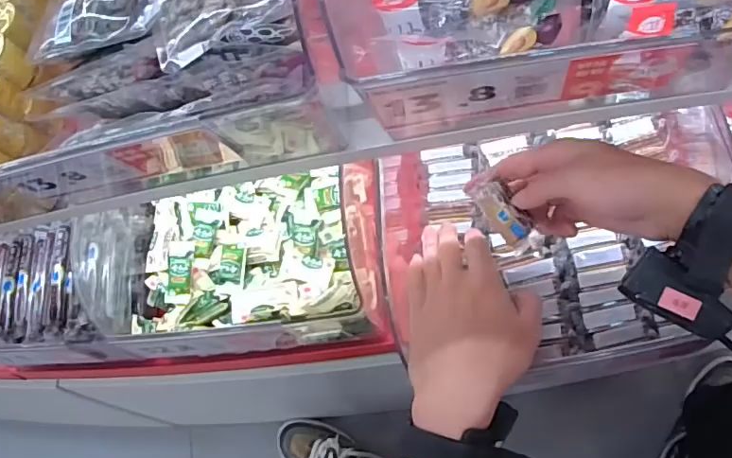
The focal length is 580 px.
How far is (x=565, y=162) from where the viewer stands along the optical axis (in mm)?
334

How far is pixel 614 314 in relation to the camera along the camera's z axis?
39.7 centimetres

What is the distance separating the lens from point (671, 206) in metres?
0.299

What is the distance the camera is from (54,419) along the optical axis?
41.82 inches

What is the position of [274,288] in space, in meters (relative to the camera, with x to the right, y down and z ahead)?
(-0.082, 0.053, 0.513)

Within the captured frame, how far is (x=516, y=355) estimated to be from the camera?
1.142 ft

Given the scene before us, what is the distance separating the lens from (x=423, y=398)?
35.3 centimetres

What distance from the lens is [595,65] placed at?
26.9cm

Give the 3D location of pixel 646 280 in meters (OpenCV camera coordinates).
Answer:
(0.160, 0.032, 0.307)

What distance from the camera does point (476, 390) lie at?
1.096 ft

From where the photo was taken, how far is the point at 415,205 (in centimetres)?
51.7
